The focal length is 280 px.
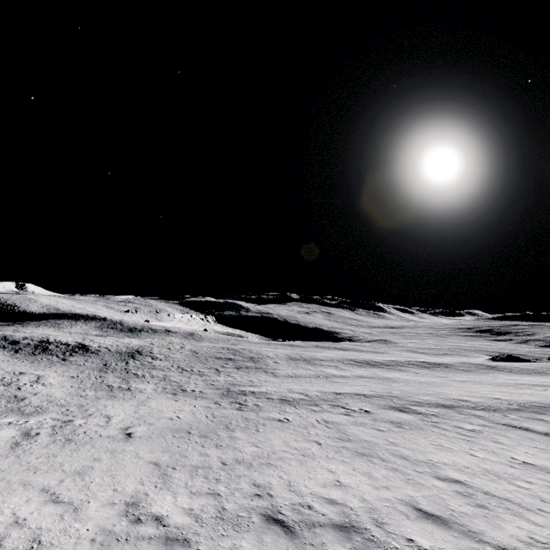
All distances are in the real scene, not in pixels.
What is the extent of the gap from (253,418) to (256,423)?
45.0 inches

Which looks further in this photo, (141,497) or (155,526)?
(141,497)

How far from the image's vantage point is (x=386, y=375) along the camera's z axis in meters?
39.2

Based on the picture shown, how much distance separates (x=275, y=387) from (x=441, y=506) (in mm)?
21488

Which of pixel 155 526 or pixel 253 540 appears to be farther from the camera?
pixel 155 526

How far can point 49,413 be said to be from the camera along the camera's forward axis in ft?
61.4

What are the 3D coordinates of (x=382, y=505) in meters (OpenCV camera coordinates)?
(3.10, 6.64, 7.91)

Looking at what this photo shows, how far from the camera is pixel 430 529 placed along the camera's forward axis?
22.7ft

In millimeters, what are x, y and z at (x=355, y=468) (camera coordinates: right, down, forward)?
(2986, 7201, 10219)

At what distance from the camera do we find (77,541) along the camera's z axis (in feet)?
20.6

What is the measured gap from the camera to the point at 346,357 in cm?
5841

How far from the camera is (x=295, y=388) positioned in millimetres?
27312

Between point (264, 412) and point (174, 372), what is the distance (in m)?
21.2

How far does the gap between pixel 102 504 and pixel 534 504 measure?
12.5m

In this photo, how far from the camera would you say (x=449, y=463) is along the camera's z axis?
10719 millimetres

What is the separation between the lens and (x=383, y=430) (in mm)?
14648

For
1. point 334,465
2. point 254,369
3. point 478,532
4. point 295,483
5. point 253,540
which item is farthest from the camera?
point 254,369

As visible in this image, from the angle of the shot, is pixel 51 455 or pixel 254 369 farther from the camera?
pixel 254 369

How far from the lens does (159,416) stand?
17734mm

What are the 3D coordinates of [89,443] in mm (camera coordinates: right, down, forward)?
(-8607, 7848, 12781)

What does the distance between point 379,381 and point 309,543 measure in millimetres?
30776

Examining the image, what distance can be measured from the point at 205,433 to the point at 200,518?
24.1 ft

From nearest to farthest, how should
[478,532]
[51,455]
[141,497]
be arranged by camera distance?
[478,532] < [141,497] < [51,455]
